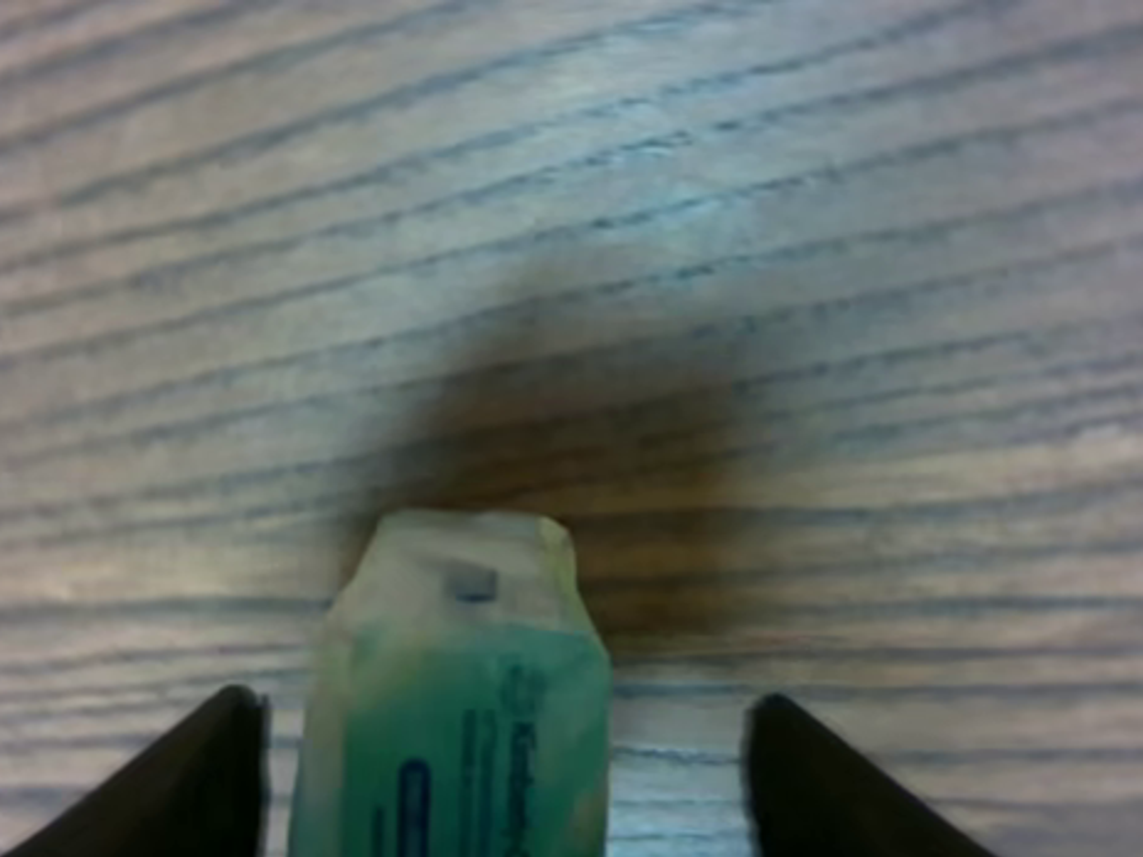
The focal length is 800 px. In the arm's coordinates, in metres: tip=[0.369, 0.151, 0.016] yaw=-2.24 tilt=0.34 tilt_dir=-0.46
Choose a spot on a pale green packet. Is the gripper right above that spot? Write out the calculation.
Pale green packet: pixel (449, 791)
Going straight down, the gripper lands at: (526, 733)
Error right in the image ≈ -0.005 m
Error up in the image ≈ 0.008 m (measured parallel to the ground, though from here the point appears below the landing spot)
Image right, in the arm's axes = (cos(yaw), sin(yaw)) = (cos(-2.24), sin(-2.24)) = (-0.620, -0.784)
Image up, in the arm's axes = (-sin(yaw), cos(yaw)) = (0.784, -0.620)
Move = error right × image right + error up × image up = -0.005 × (-0.620, -0.784) + 0.008 × (0.784, -0.620) = (0.009, -0.001) m
New position = tip + move = (0.369, 0.151) + (0.009, -0.001) = (0.378, 0.150) m
Distance to move = √(0.009² + (-0.001)²) = 0.009 m
Lined up (within 0.02 m)? 0.009 < 0.02, so yes
